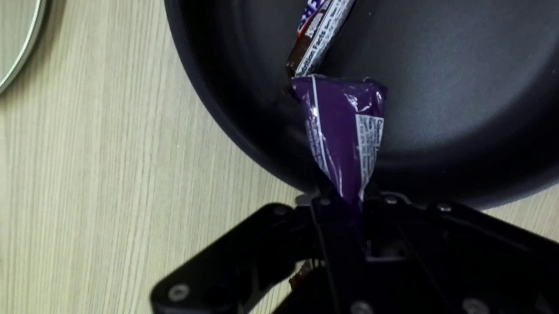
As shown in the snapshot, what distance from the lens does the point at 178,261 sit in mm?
274

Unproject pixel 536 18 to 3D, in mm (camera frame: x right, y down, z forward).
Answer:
(165, -90, 207)

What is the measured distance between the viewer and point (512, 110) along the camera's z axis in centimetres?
21.2

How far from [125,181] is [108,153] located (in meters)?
0.027

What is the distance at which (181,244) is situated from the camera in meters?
0.271

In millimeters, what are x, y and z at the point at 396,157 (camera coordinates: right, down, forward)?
(81, 0, 227)

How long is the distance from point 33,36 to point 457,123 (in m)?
0.337

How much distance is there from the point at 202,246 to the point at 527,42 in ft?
0.913

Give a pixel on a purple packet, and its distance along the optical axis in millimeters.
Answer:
(343, 126), 141 millimeters

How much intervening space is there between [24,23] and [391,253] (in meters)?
0.330

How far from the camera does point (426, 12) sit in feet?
0.708

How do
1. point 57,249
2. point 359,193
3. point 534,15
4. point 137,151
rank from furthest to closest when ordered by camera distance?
1. point 57,249
2. point 137,151
3. point 534,15
4. point 359,193

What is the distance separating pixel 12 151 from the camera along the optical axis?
285mm

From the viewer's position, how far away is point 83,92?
268mm

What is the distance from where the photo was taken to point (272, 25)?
233mm

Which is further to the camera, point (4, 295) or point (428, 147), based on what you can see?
point (4, 295)

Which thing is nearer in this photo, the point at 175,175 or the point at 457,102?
the point at 457,102

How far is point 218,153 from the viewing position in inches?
10.08
